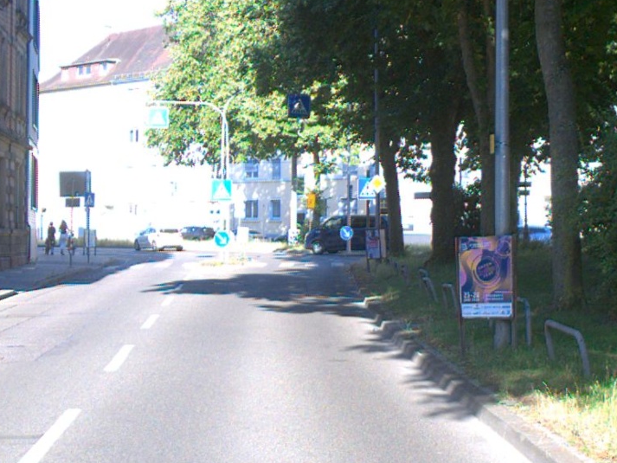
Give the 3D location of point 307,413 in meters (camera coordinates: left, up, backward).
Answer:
(0.01, -1.39, -11.20)

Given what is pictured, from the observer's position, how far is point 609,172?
17685mm

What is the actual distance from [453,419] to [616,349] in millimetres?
3822

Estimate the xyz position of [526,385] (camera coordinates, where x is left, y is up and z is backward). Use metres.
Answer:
(-1.85, -1.25, -11.91)

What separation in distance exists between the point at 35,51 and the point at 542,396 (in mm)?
46392

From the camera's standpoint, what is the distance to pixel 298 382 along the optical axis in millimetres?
13430

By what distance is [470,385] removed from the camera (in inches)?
487

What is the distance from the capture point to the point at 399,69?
41723 millimetres

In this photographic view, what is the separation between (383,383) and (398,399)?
4.20 ft

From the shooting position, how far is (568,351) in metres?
14.2

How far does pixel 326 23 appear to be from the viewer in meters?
41.3

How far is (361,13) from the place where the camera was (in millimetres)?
41216

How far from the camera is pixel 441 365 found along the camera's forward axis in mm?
14384

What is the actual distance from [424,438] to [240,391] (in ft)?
9.35

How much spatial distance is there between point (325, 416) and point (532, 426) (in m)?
1.79

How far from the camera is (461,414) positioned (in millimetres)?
11348

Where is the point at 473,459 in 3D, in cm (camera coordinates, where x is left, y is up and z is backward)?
(-108, -143, -918)

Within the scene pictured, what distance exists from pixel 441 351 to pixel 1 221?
30.2 metres
